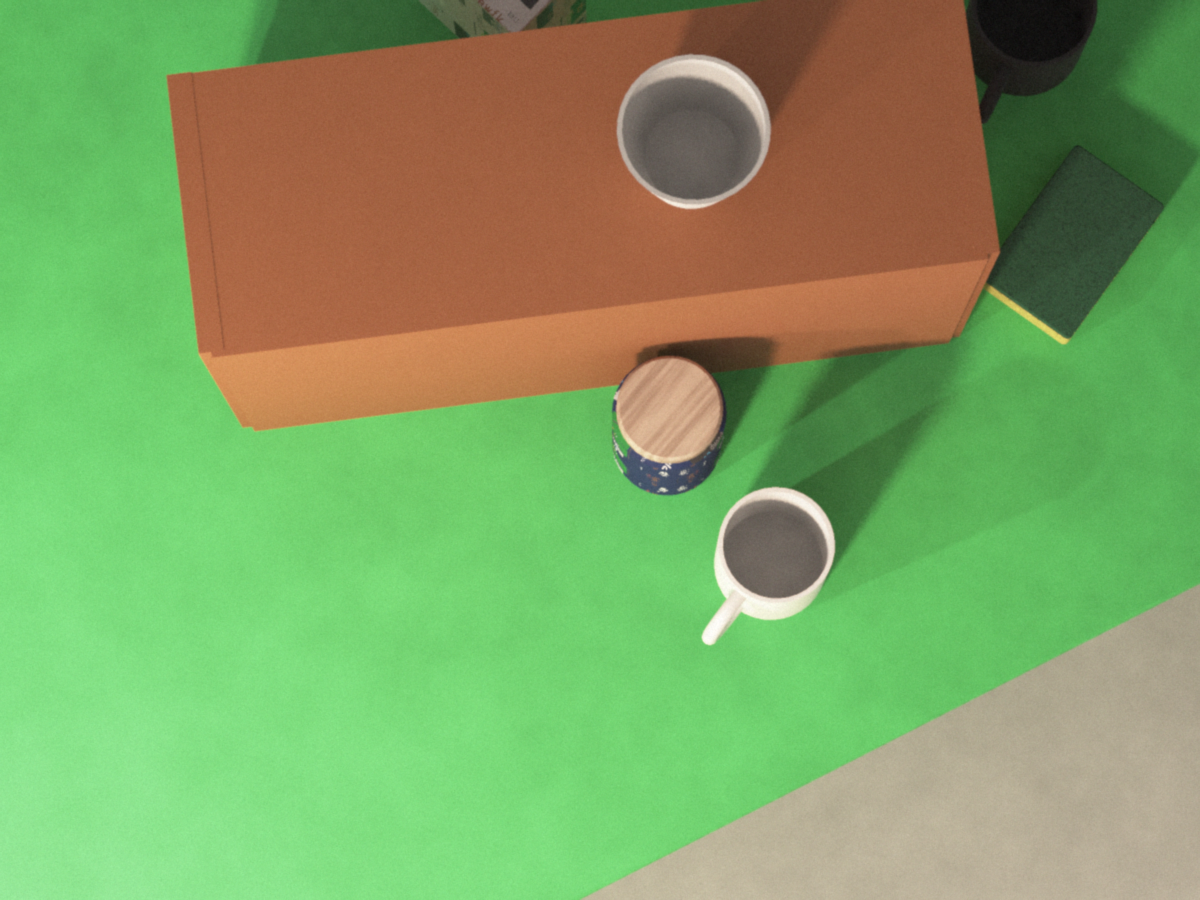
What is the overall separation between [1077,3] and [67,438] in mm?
750

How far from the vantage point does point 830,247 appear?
8.256ft

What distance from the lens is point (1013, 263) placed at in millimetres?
2792

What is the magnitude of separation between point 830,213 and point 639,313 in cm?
13.4

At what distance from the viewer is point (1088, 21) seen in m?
2.782

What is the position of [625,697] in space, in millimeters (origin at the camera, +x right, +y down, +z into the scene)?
(17, 167, 2778)

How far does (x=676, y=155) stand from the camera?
2521 mm

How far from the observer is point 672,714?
277.6 centimetres

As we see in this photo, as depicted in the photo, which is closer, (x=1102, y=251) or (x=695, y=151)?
(x=695, y=151)

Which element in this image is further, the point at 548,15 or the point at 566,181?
the point at 548,15

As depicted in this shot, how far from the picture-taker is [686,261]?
8.253 ft

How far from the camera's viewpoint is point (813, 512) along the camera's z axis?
2.712 m

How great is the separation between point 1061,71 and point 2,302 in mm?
738

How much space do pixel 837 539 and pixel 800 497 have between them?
108 millimetres

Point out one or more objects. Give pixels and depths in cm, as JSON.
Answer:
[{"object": "jar", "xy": [668, 425], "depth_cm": 265.1}, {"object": "mug", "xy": [1026, 44], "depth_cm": 283.8}]

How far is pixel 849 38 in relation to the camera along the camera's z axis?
99.82 inches

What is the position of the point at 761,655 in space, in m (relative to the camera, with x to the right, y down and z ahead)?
(0.109, 0.139, 2.782)

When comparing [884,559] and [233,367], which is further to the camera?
[884,559]
